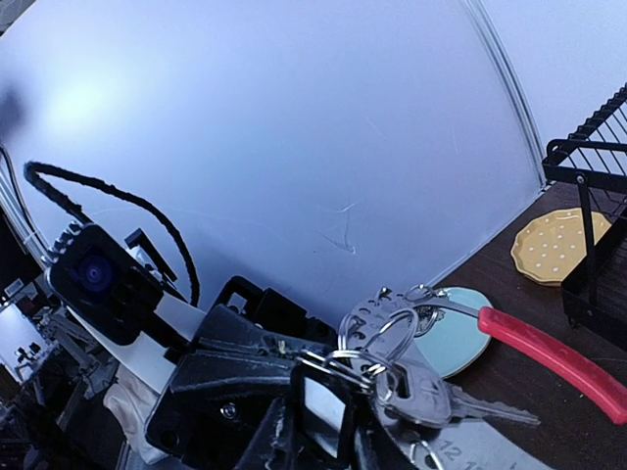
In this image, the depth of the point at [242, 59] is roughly 51.9 cm.
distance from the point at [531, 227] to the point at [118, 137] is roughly 77.8 cm
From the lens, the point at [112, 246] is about 12.3 cm away.
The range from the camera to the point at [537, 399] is 31.1 cm.
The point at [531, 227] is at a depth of 54.6 cm.
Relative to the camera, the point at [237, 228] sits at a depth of 59.1 cm.
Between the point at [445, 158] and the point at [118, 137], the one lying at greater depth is the point at [445, 158].
